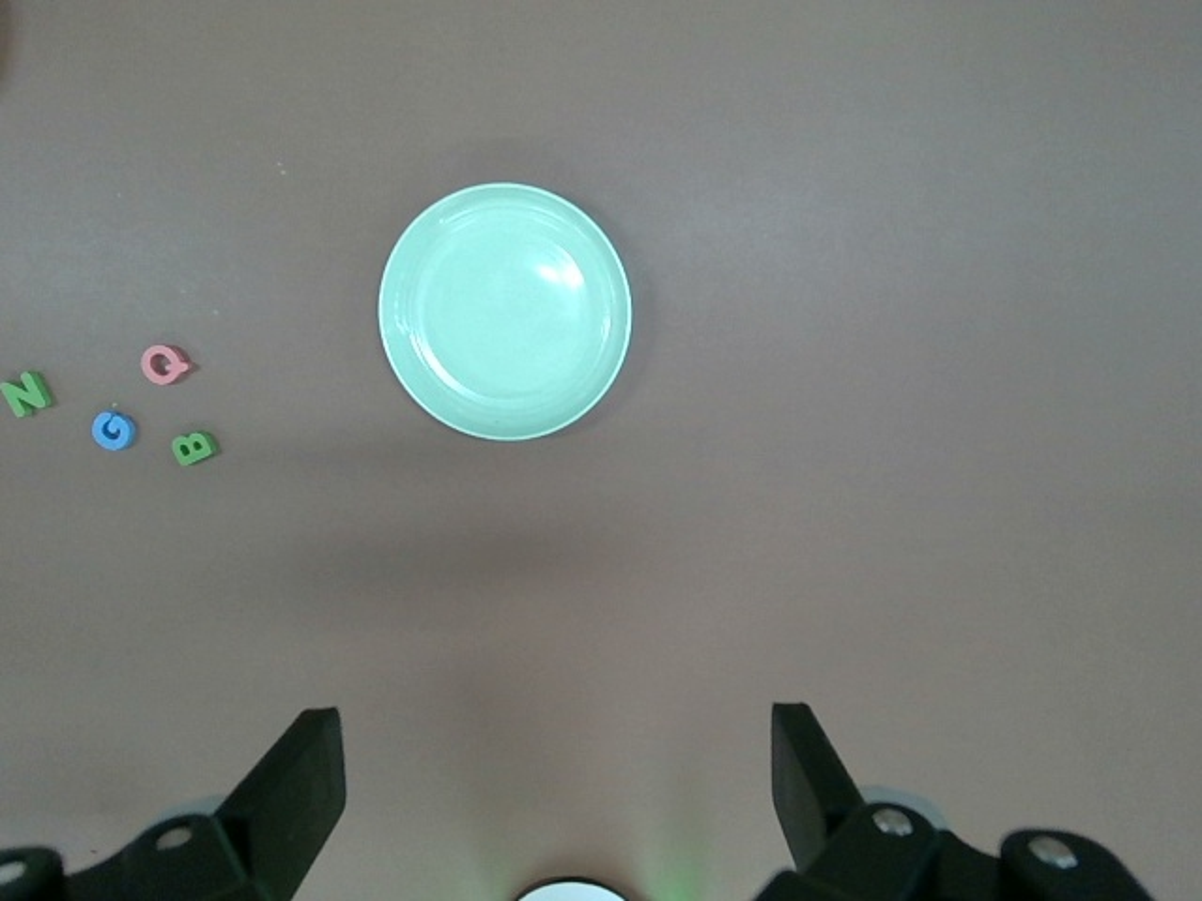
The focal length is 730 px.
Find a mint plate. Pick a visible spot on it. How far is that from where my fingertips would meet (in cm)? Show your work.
Where the fingertips would meet: at (557, 718), depth ≈ 16.4 cm
Mint plate: at (506, 310), depth ≈ 58.9 cm
Forward = object depth − fingertip depth = 58.9 − 16.4 = 42.5 cm
Right of the fingertips ≈ -6.9 cm
Down from the fingertips ≈ -17.6 cm
Total distance = √(forward² + right² + down²) = √(42.5² + (-6.9)² + (-17.6)²) = 46.5 cm
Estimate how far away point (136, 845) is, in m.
0.101
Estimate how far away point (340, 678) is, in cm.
65.3
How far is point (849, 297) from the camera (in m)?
0.585
